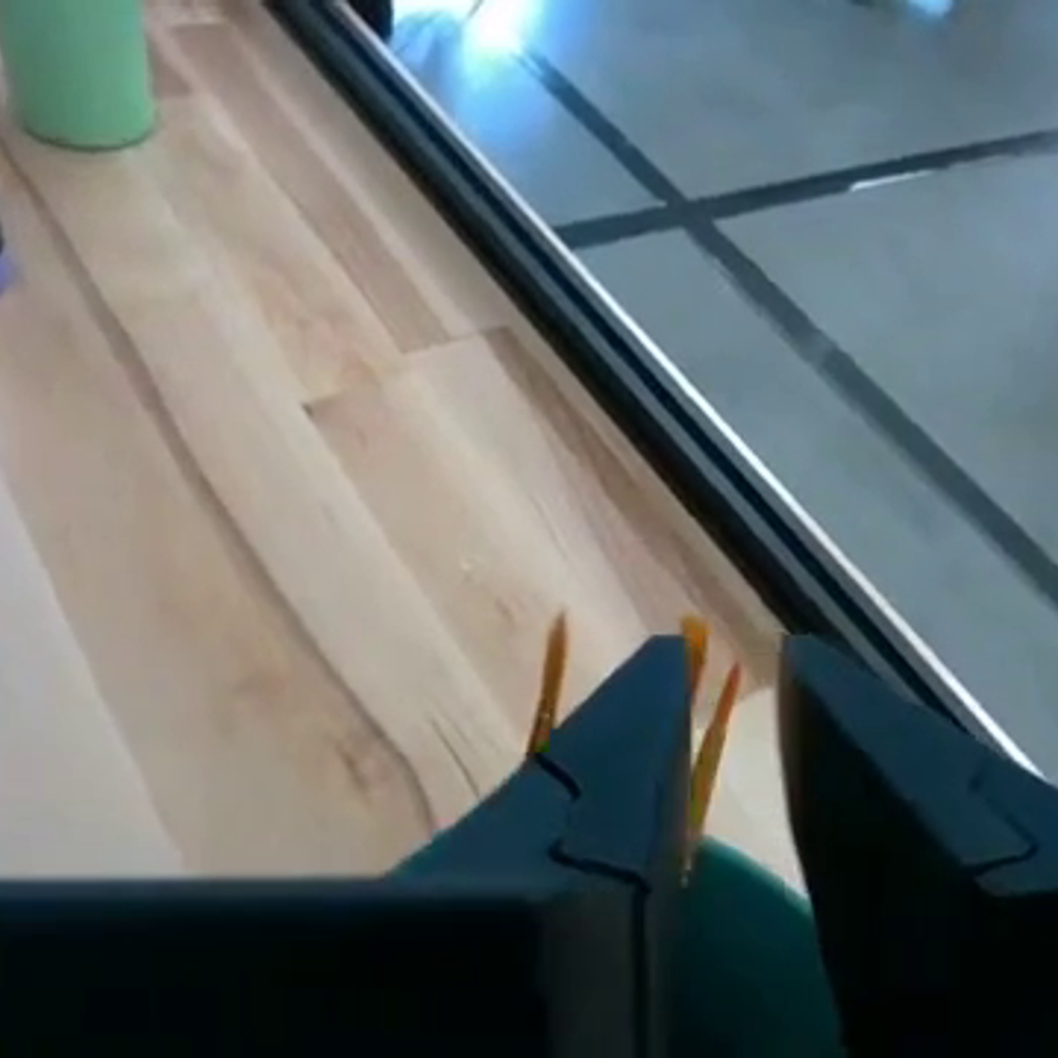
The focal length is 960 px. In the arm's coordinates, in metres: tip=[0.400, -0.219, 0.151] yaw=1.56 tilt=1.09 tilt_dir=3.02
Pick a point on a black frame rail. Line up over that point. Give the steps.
Black frame rail: at (806, 586)
Where the gripper would land: (562, 1031)
Error right in the picture ≈ 0.068 m
Error up in the picture ≈ 0.131 m
Picture right, in the arm's axes = (cos(yaw), sin(yaw)) = (cos(1.56), sin(1.56)) = (0.011, 1.000)
Picture up, in the arm's axes = (-sin(yaw), cos(yaw)) = (-1.000, 0.011)
Move = error right · picture right + error up · picture up = 0.068 · (0.011, 1.000) + 0.131 · (-1.000, 0.011) = (-0.130, 0.069) m
Goal = tip + move = (0.400, -0.219) + (-0.130, 0.069) = (0.270, -0.150) m
Length of the move = √((-0.130)² + 0.069²) = 0.147 m
Already lined up (within 0.02 m)? 0.147 ≥ 0.02, so no
